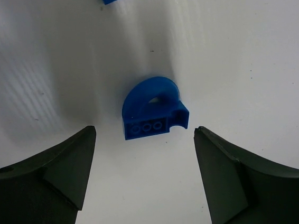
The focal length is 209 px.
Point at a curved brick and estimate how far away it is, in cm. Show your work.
Pixel: (152, 109)
Opposite edges: (122, 111), (181, 101)
Size in pixels = √((181 − 122)² + (111 − 101)²) = 60 px
Real size ≈ 4.5 cm
Distance from the camera = focal length × real size ÷ size in pixels = 209 × 4.5 ÷ 60 = 15.7 cm
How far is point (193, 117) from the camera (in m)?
0.179
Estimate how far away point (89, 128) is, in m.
0.141
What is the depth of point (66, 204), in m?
0.096
